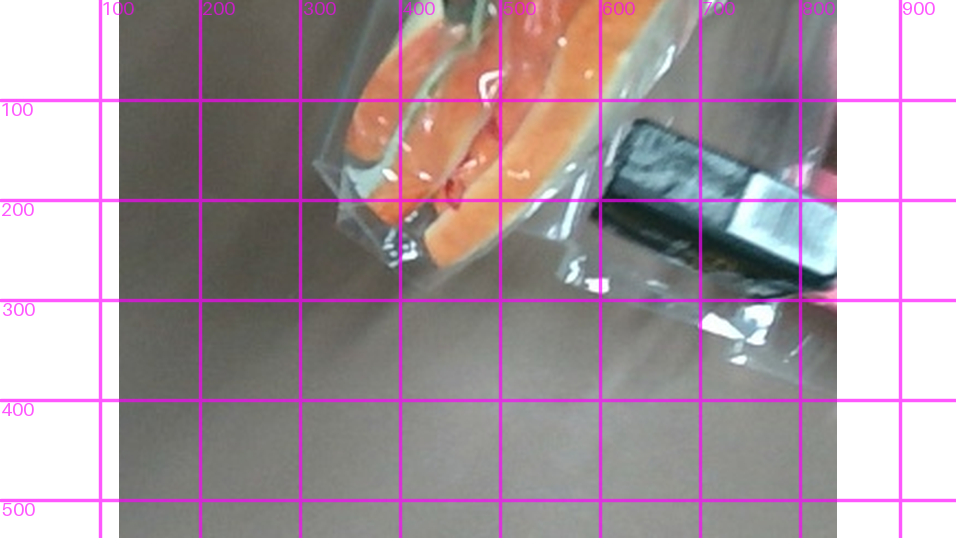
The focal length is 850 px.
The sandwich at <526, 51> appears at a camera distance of 131 millimetres.
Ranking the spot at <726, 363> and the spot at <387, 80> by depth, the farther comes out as the spot at <726, 363>.
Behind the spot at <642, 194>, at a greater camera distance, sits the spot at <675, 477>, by 126 millimetres.
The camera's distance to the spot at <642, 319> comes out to 386 millimetres.
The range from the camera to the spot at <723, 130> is 397 millimetres.
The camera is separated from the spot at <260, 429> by 377 millimetres.
